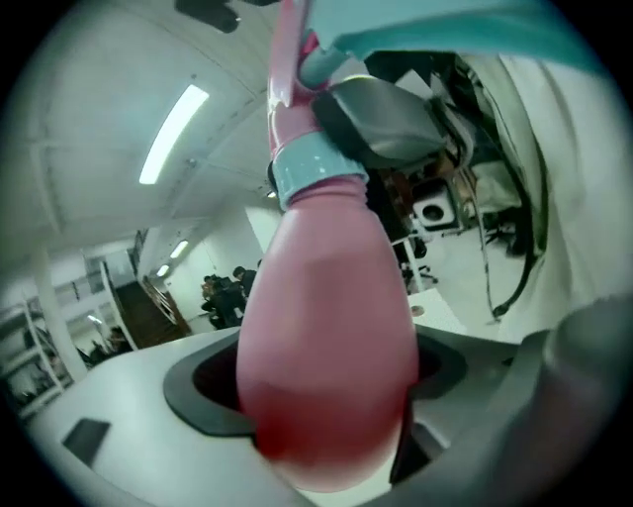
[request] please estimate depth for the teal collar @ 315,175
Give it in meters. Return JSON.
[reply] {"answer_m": 0.061}
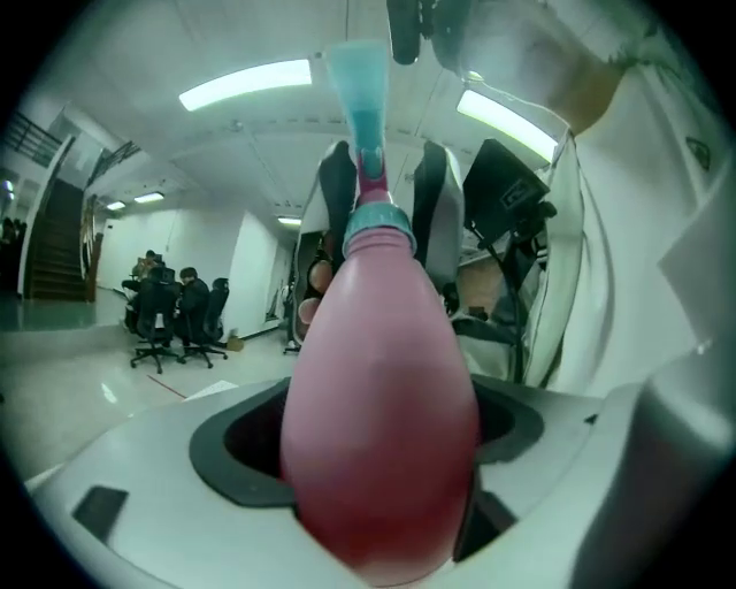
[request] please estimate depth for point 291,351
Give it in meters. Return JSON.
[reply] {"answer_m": 2.872}
